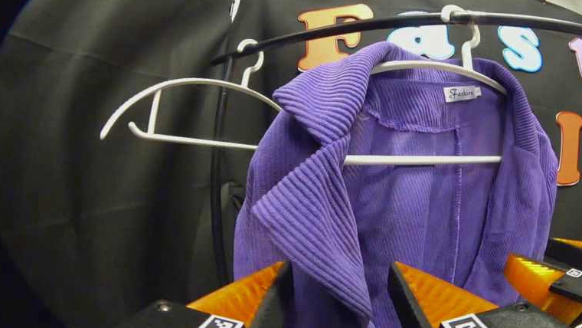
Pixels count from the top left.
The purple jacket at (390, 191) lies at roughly 0.197 meters from the camera.
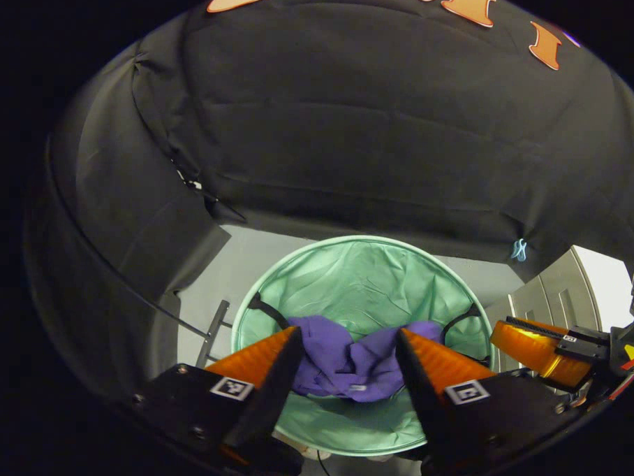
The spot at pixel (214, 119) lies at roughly 0.555 meters from the camera.
